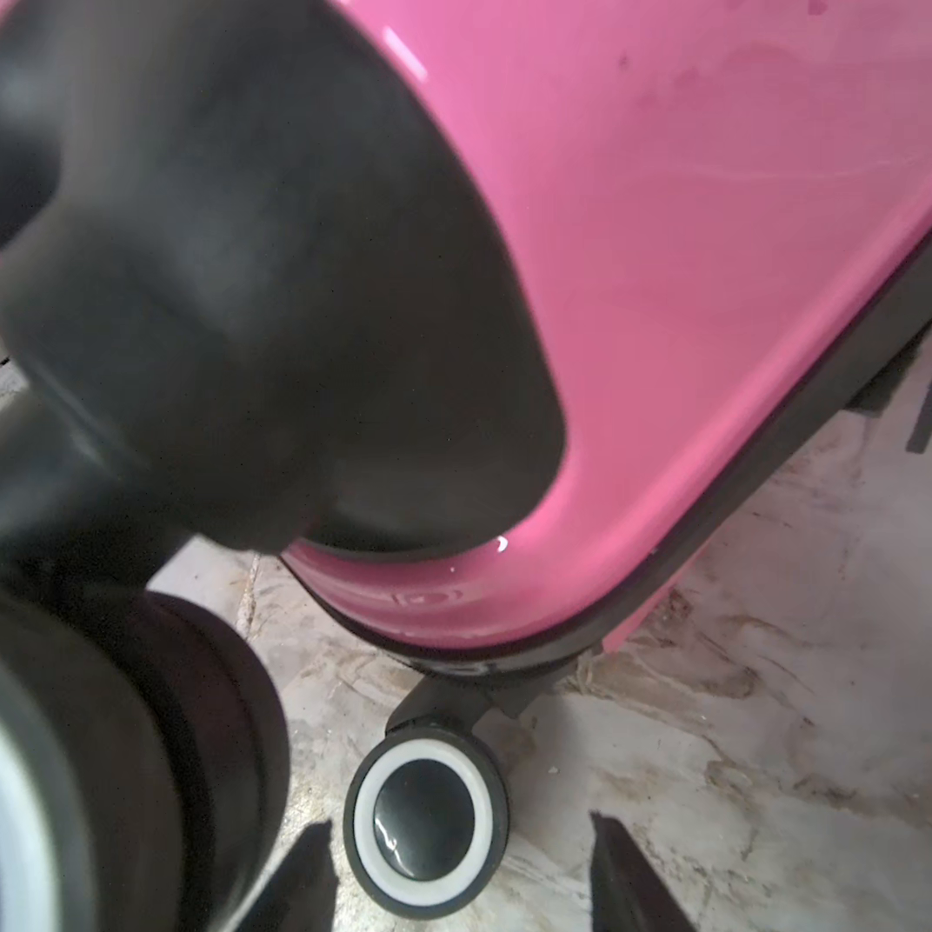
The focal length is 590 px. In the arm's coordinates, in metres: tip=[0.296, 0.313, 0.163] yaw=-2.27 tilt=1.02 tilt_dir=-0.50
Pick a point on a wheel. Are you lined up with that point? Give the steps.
Wheel: pixel (429, 795)
Where the gripper would land, going straight down: (583, 868)
Gap right in the image ≈ -0.037 m
Gap up in the image ≈ 0.018 m
Image right, in the arm's axes = (cos(yaw), sin(yaw)) = (cos(-2.27), sin(-2.27)) = (-0.644, -0.765)
Image up, in the arm's axes = (-sin(yaw), cos(yaw)) = (0.765, -0.644)
Move = gap right × image right + gap up × image up = -0.037 × (-0.644, -0.765) + 0.018 × (0.765, -0.644) = (0.038, 0.017) m
New position = tip + move = (0.296, 0.313) + (0.038, 0.017) = (0.334, 0.330) m
Length of the move = √(0.038² + 0.017²) = 0.042 m
Lined up (within 0.02 m)? 0.042 ≥ 0.02, so no
